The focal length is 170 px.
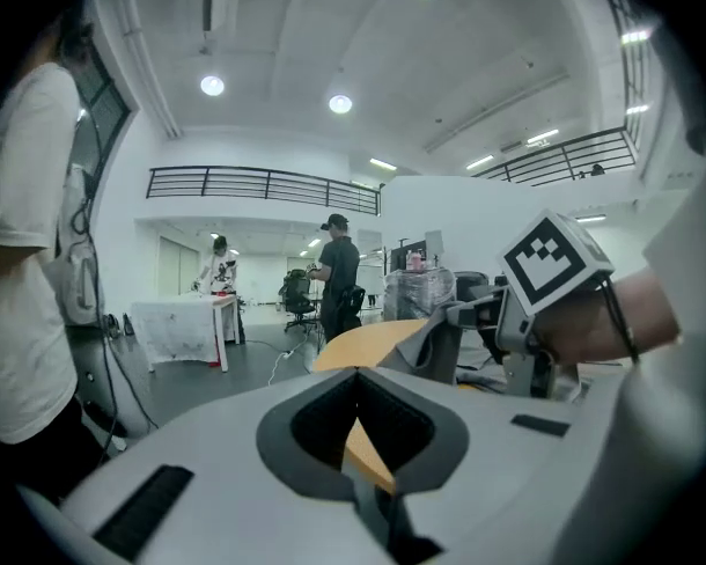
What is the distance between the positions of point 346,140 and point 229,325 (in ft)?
18.534

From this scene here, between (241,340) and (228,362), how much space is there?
2.494ft

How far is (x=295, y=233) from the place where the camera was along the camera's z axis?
4.873 metres

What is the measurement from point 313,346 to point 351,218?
129.72 inches

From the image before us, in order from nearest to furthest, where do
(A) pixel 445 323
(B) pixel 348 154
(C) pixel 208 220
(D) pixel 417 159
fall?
(A) pixel 445 323 → (C) pixel 208 220 → (B) pixel 348 154 → (D) pixel 417 159

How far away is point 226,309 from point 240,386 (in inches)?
54.30

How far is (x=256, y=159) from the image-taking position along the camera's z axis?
3.496 metres

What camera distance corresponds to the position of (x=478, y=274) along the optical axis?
5.956ft

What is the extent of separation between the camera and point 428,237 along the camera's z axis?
270.1cm

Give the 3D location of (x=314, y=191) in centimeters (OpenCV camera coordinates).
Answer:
(-99.3, -232.9, 411.8)

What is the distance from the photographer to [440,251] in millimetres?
2637

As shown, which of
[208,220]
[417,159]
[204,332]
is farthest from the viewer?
[417,159]

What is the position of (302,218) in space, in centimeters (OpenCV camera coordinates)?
(-118.6, -151.5, 389.1)

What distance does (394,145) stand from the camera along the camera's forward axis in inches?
198.80

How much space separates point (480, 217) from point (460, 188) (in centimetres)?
69.0

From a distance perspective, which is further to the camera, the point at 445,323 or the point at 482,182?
the point at 482,182

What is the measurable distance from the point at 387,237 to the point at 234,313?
378.7 centimetres

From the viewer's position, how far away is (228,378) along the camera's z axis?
1.415 meters

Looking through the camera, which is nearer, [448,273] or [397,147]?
[448,273]

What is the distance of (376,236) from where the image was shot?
16.562ft

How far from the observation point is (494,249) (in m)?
2.126

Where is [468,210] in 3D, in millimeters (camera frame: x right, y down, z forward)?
(1903, -1194, 2464)

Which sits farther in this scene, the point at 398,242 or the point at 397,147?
the point at 397,147
